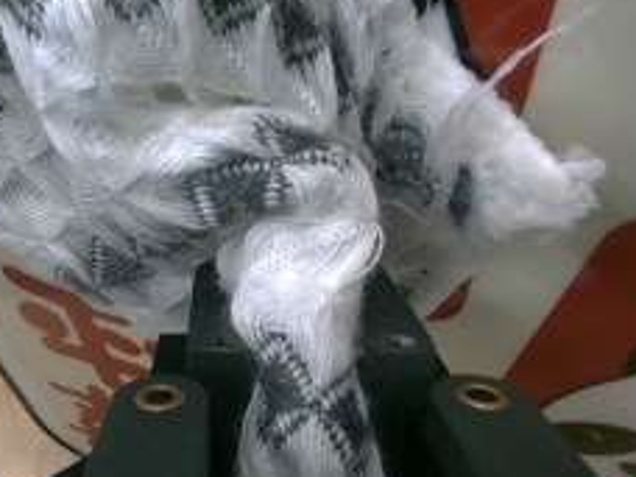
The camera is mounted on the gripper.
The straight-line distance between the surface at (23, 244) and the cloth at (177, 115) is 36 mm.
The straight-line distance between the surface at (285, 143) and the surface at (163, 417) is 36 mm.
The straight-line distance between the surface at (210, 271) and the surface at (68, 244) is 23 mm.
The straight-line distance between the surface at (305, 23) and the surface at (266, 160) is 16 mm.
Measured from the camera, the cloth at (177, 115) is 75 mm away.
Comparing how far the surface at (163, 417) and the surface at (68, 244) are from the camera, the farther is the surface at (68, 244).
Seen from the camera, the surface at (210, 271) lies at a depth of 89 mm.
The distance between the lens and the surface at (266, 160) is 75 mm.
